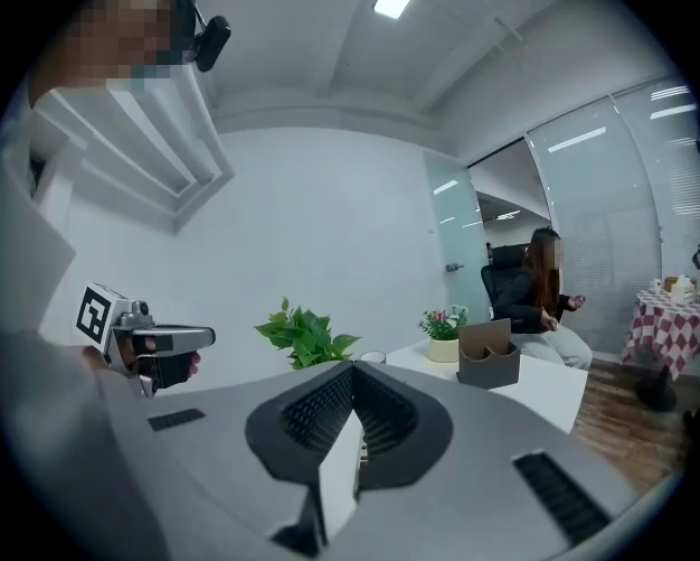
**Tell me the distance from the viewpoint to the spot at <339, 311>. (in metres)**
1.3 m

**Would you say the spot at <235, 187> lies more than 2 m from where the camera is? Reply YES or NO.**
NO

**Range to the spot at <303, 262>? (in metres)**
1.3 m

**Estimate the true distance between the spot at <339, 311> and the container at <488, 355>. (in metres)**
1.1 m

**how about the spot at <403, 152>, is it farther than 2.5 m from the camera
Reply YES or NO.**
NO

**dist the spot at <215, 171> to the spot at <303, 262>? (in metres)**
1.1 m

**Is the spot at <344, 244> more remote from the camera than the container at <488, 355>? Reply YES or NO.**
YES

